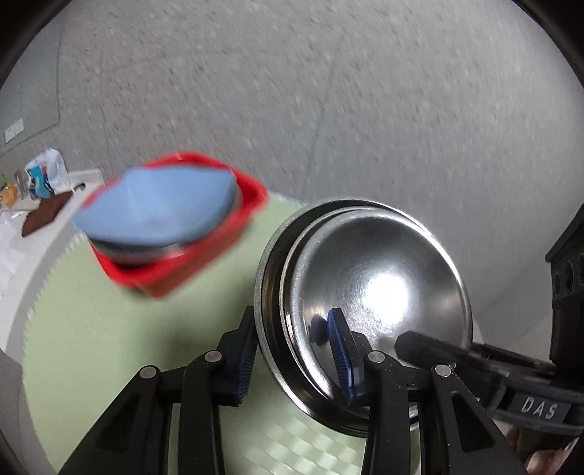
In the actual world, pixel column 237, row 71 is how far from pixel column 373, row 155 (mm)? Tell me briefly.
=> 359 millimeters or so.
In the actual world, pixel column 260, row 109 is how far from pixel column 262, row 387 (mm)? Tell me briefly.
=> 479 millimeters or so.
In the actual world, pixel column 265, row 174 is how far from pixel column 139, row 364 (mm)? Tell me briefly.
=> 462 millimeters or so.
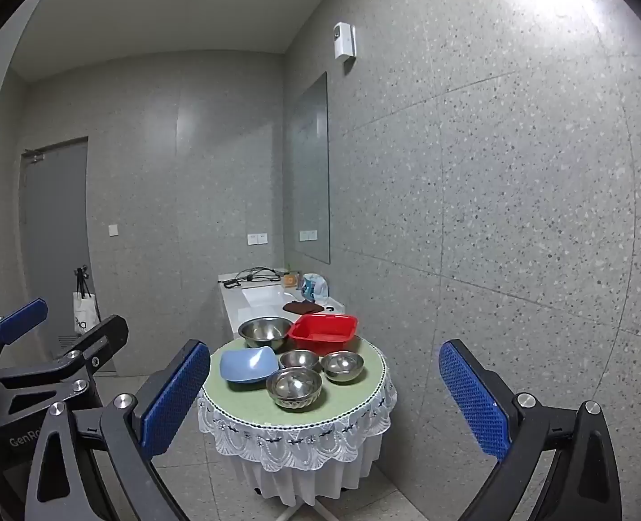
In the actual world, pixel column 394, row 310 is how far from pixel column 522, row 237 (mm)? Tell me briefly.
=> 605 millimeters or so.
In the actual world, pixel column 322, row 224 is how far from pixel column 403, row 388 (mm)? Tell me briefly.
=> 1053 millimeters or so.
In the actual world, pixel column 322, row 267 is how far from pixel column 470, row 242 (mm)? Tell me briefly.
=> 1067 millimeters or so.
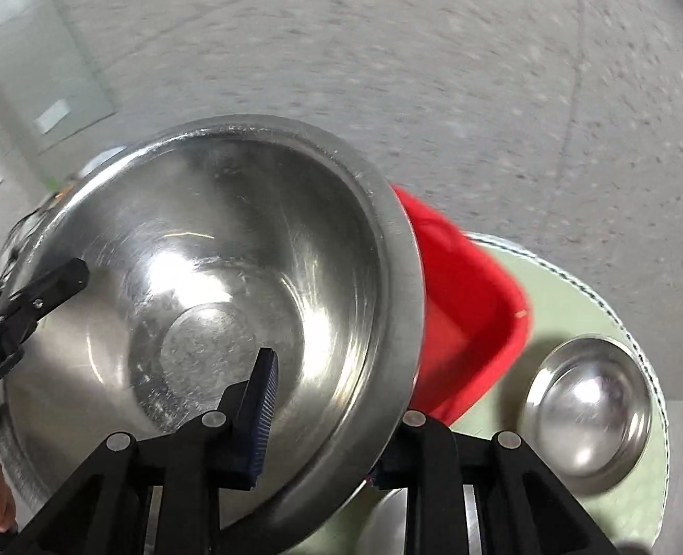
In the actual world, pixel column 358, row 23 is how far from pixel column 442, row 341 (mm)? Tell me briefly.
=> 366 millimeters or so.
In the actual world, pixel column 373, row 239 is how far from pixel column 555, row 394 (mm)? Tell me briefly.
=> 237 millimeters or so.
In the actual world, pixel column 169, row 116 is how far from pixel column 573, row 353 (mm)? Tell me briefly.
=> 696 millimeters or so.
